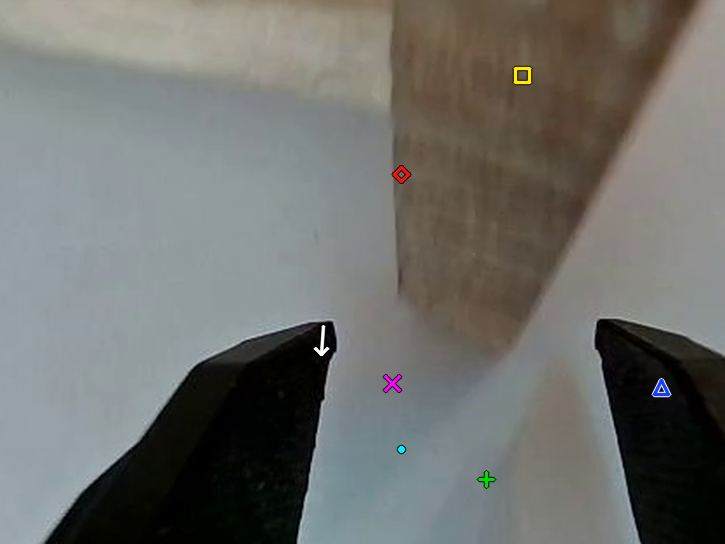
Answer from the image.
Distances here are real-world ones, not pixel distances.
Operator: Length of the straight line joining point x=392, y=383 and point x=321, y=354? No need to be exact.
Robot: 25 mm
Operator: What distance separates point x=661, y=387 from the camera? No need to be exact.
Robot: 68 mm
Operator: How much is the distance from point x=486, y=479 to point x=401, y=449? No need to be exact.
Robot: 18 mm
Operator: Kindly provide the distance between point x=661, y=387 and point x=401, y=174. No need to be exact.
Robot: 49 mm
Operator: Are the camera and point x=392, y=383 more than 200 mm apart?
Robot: no
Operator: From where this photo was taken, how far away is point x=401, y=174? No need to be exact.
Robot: 79 mm
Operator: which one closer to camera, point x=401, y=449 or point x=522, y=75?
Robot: point x=522, y=75
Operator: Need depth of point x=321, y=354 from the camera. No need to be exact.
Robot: 94 mm
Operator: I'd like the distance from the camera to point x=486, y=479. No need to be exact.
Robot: 101 mm
